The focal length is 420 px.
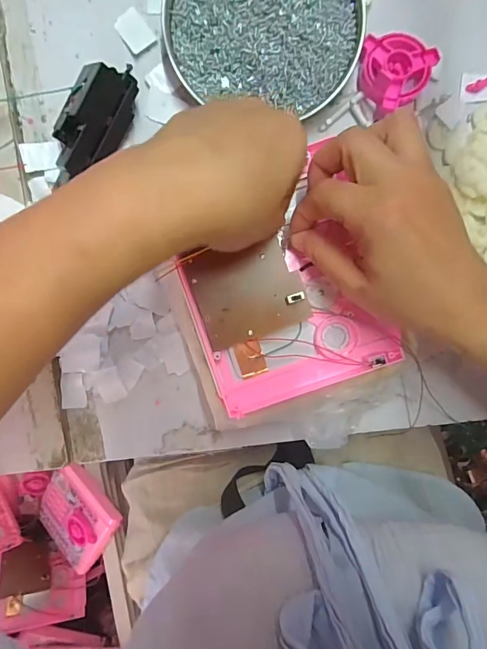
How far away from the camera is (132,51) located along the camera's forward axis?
0.32 metres

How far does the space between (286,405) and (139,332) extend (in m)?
0.13

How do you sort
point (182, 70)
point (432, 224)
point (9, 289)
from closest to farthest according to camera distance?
point (9, 289), point (432, 224), point (182, 70)

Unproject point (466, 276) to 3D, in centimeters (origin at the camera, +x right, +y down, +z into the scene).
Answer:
(12.4, -2.6, 23.9)

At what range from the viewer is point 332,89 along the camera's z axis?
30.7cm

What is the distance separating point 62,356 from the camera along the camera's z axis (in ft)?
1.07

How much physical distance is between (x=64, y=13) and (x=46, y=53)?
1.21 inches

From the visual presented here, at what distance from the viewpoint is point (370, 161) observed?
0.24 meters

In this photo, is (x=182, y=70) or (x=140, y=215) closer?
(x=140, y=215)

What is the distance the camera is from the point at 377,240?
230 millimetres

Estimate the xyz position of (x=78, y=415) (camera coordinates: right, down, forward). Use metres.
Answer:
(-0.137, 0.076, 0.336)

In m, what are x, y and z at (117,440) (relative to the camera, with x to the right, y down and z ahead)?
(-0.106, 0.098, 0.338)

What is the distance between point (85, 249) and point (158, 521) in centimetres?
32.7

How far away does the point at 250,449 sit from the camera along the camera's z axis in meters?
0.42

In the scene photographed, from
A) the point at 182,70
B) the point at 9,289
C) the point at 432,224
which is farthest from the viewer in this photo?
the point at 182,70

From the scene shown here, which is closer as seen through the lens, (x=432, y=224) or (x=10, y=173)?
(x=432, y=224)

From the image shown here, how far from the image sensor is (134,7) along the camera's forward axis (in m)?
0.32

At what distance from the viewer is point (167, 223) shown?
173 mm

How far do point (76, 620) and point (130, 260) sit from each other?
0.72 metres

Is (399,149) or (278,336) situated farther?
(278,336)

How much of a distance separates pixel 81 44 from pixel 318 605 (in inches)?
15.88

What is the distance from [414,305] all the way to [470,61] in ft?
0.73

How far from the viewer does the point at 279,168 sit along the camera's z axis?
209 mm
